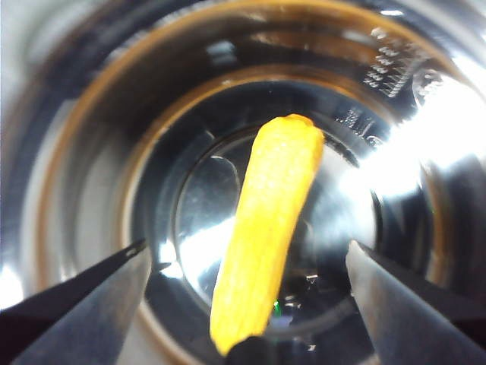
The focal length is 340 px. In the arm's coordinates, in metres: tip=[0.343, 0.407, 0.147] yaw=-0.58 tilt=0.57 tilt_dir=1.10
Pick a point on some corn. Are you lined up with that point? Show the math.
Corn: at (287, 144)
Going straight down, the gripper lands at: (253, 248)
Gap right in the image ≈ 0.018 m
Gap up in the image ≈ 0.053 m
Image right, in the arm's axes = (cos(yaw), sin(yaw)) = (cos(-0.58), sin(-0.58)) = (0.836, -0.548)
Image up, in the arm's axes = (-sin(yaw), cos(yaw)) = (0.548, 0.836)
Move = gap right × image right + gap up × image up = 0.018 × (0.836, -0.548) + 0.053 × (0.548, 0.836) = (0.044, 0.034) m
New position = tip + move = (0.343, 0.407) + (0.044, 0.034) = (0.387, 0.441) m
Length of the move = √(0.044² + 0.034²) = 0.056 m
Lined up (within 0.02 m)? 0.056 ≥ 0.02, so no
